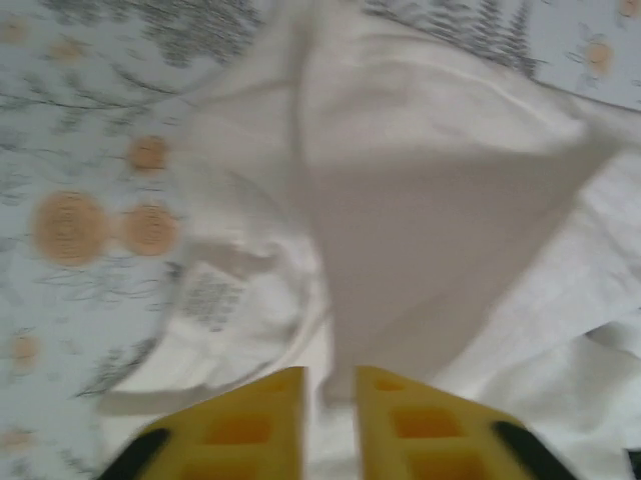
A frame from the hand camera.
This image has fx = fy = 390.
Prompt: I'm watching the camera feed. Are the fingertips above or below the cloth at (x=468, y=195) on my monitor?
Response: Below.

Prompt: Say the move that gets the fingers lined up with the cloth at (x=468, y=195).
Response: Right by 0.075 m, up by 0.002 m.

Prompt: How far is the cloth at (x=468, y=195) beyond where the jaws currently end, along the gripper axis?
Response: Roughly 0.130 m.

